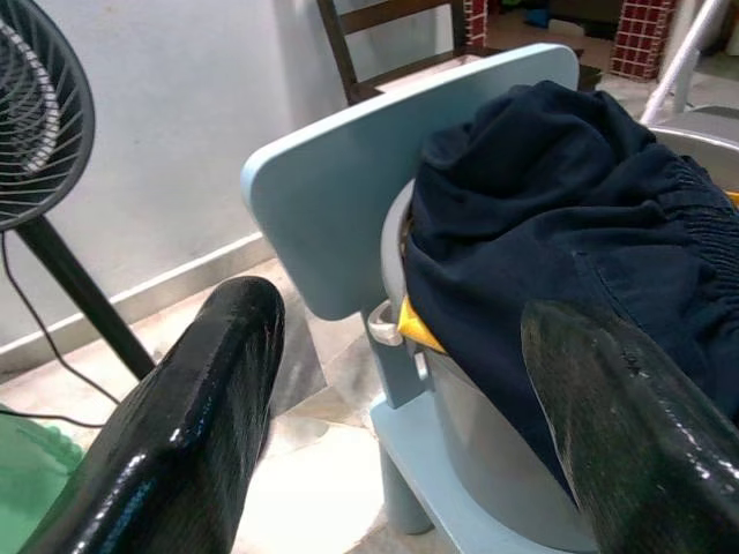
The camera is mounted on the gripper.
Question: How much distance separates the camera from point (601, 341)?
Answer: Approximately 0.075 meters

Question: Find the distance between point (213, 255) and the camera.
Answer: Approximately 1.230 meters

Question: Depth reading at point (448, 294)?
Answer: Approximately 0.266 meters

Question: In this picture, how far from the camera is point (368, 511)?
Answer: Approximately 0.812 meters

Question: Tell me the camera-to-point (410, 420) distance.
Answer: Approximately 0.591 meters

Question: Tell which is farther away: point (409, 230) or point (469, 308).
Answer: Point (409, 230)

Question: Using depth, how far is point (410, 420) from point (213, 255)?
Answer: Approximately 0.824 meters

